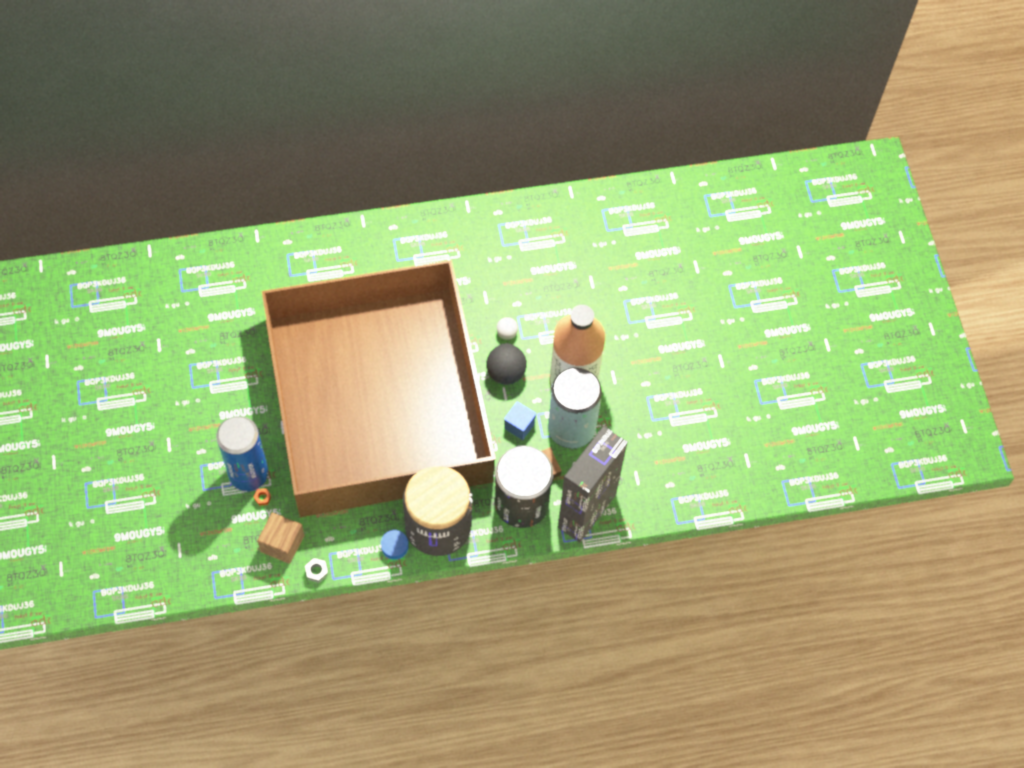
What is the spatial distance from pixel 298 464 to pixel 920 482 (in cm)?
84.2

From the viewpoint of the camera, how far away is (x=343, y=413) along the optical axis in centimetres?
228.6

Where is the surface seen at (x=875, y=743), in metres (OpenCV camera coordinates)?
(0.646, 0.639, 2.972)

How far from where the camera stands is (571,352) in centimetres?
218.1

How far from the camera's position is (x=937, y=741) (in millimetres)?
2976

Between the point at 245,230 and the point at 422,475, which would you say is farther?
the point at 245,230

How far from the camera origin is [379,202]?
2.60 meters

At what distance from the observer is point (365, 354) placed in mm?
2326

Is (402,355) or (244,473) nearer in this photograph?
(244,473)

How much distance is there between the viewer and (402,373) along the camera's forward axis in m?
2.31

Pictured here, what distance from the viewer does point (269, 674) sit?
2998mm

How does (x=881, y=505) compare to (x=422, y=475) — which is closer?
(x=422, y=475)

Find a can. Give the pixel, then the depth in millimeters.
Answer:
[242, 453], 2120 millimeters

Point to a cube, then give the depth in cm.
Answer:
(519, 421), 225.6 cm

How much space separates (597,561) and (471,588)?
0.788ft

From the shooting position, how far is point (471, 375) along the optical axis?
2.27 meters

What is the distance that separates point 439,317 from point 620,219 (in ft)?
1.02

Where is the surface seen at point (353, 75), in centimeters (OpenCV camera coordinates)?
(-21.9, -42.5, 230.4)

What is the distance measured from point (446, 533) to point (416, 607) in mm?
965
